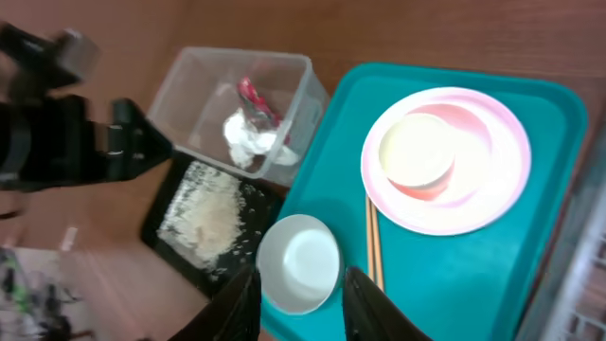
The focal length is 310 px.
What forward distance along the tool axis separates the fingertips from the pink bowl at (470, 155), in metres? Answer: 0.224 metres forward.
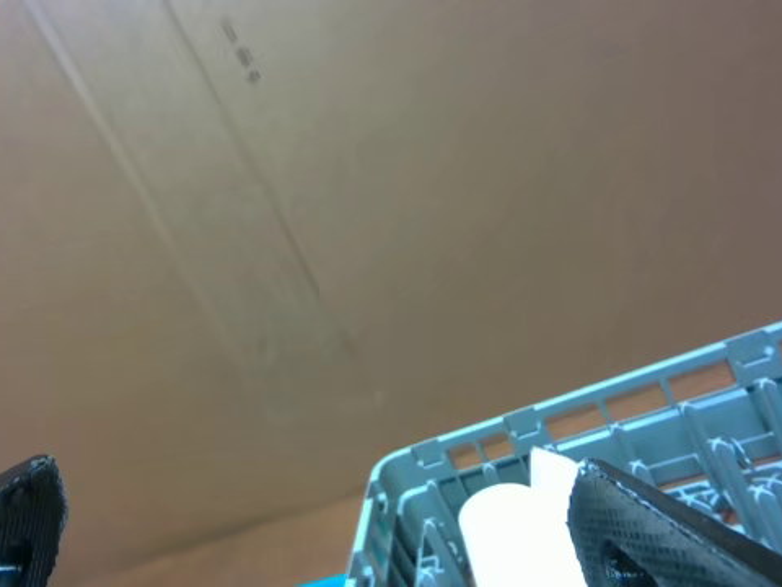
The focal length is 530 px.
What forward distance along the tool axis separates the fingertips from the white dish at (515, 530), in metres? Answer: 0.165 metres forward.
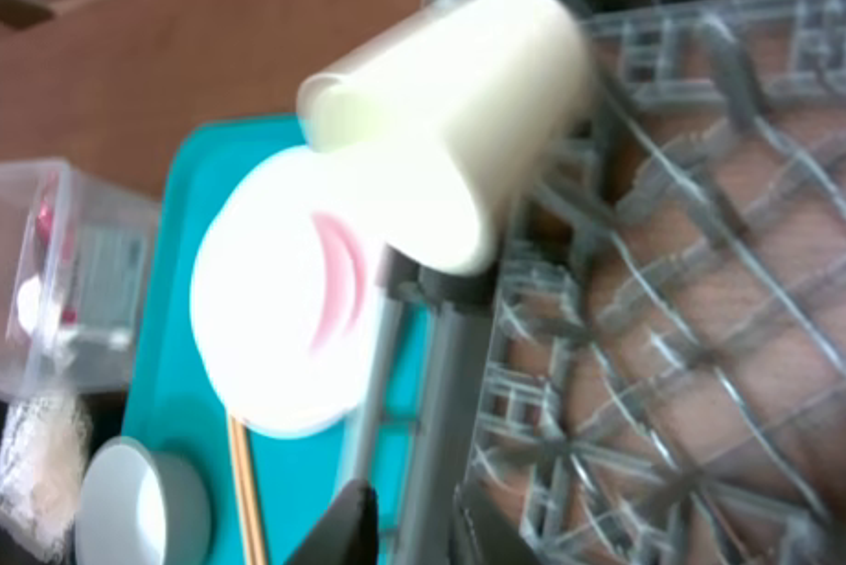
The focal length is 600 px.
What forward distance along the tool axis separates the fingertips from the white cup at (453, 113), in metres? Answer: 0.111 metres forward.
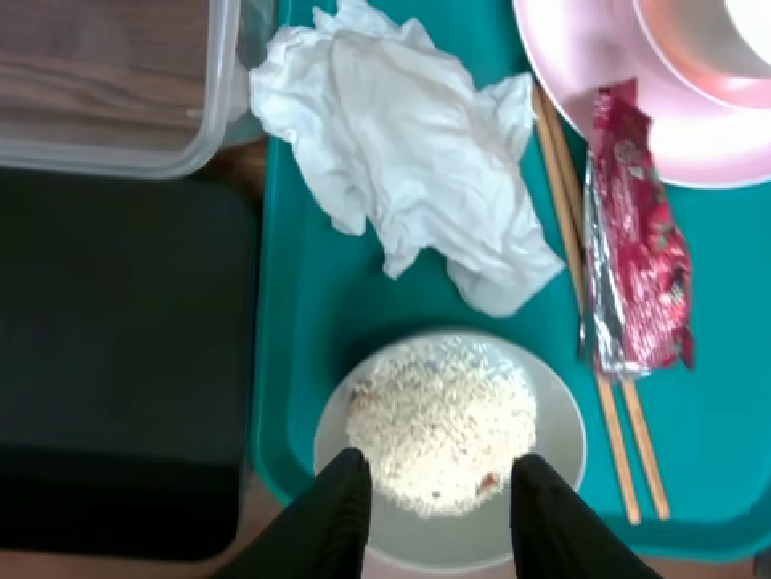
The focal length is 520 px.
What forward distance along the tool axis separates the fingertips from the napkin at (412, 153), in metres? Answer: 0.113 metres forward.
